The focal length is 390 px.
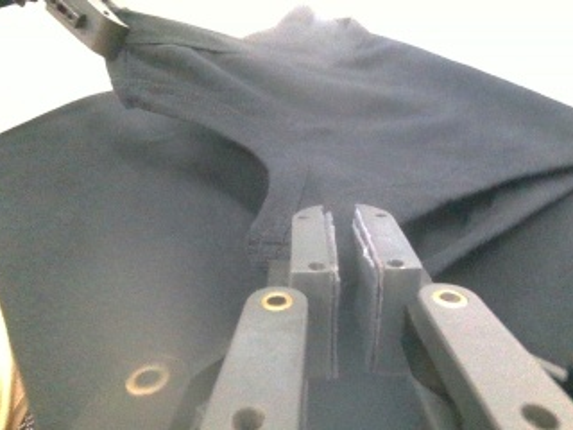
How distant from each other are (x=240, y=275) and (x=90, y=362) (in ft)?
0.230

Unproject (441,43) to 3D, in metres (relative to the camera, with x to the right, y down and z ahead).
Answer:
(0.129, -0.142, 0.315)

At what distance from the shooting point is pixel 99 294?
0.182 m

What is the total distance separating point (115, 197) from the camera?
22.2 cm

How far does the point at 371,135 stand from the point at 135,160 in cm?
14.1

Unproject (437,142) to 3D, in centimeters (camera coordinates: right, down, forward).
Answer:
(8.2, -3.9, 20.8)

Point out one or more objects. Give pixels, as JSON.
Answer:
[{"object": "garment", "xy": [425, 115]}]

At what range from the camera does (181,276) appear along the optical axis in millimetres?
183

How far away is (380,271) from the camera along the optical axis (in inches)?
3.07

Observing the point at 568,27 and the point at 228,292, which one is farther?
the point at 568,27

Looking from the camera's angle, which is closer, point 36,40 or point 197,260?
point 197,260

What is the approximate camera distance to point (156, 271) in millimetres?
187

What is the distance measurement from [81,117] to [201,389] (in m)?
0.275

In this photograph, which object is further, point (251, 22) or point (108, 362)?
point (251, 22)

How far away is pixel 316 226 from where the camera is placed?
0.319 ft

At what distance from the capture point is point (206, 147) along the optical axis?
0.234 meters

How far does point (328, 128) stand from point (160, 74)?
0.316ft

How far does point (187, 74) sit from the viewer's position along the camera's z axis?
0.698 ft
